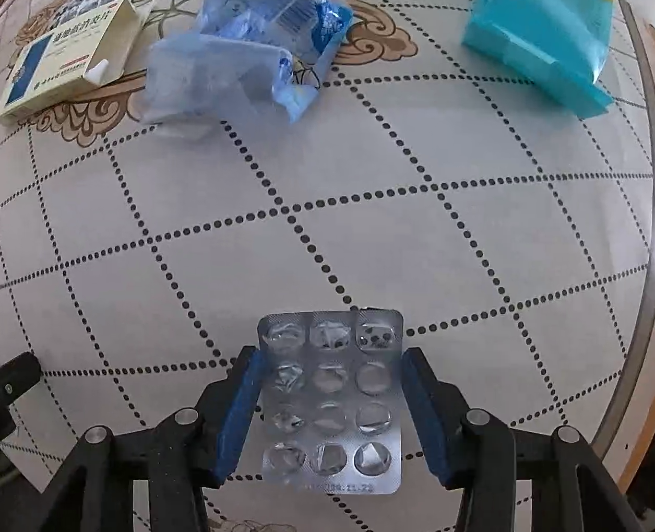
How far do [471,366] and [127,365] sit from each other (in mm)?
215

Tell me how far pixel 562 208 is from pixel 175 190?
0.262m

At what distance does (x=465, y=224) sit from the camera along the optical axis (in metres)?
0.179

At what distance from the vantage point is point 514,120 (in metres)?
0.187

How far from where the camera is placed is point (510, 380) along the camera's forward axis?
17.0cm

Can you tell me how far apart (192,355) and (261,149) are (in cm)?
13.0

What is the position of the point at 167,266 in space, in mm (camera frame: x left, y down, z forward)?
(97, 0, 178)

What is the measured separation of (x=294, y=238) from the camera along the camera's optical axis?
180mm

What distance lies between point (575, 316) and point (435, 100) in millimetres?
177

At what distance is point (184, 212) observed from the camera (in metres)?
0.182

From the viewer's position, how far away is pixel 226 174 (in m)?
0.184

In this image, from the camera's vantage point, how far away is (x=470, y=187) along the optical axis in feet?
0.596

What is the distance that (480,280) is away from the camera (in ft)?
0.575

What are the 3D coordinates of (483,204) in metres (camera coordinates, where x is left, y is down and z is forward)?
(-0.096, -0.038, 0.180)

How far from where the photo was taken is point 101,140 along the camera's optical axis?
0.190 meters

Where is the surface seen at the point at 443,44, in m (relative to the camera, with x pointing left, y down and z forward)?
(-0.090, -0.173, 0.194)

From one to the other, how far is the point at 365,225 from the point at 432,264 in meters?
0.044

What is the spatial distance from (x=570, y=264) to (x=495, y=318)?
0.075 meters
